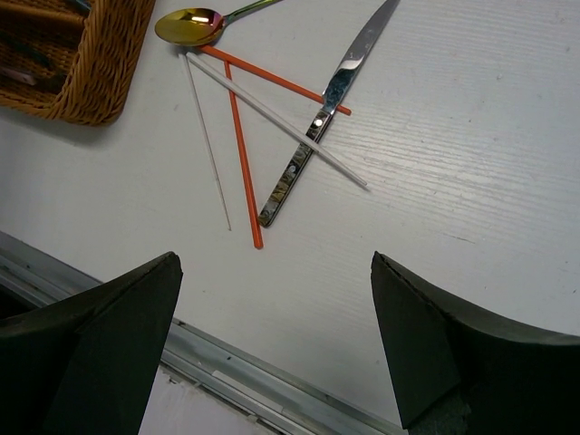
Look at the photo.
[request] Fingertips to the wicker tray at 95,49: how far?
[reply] 32.4 centimeters
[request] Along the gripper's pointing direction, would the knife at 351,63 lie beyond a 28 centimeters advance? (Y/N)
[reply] N
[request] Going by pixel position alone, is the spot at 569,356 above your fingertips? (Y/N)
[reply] N
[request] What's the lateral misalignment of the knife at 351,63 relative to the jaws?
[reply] 5.8 centimeters to the right
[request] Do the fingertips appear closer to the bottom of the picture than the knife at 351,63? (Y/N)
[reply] Y
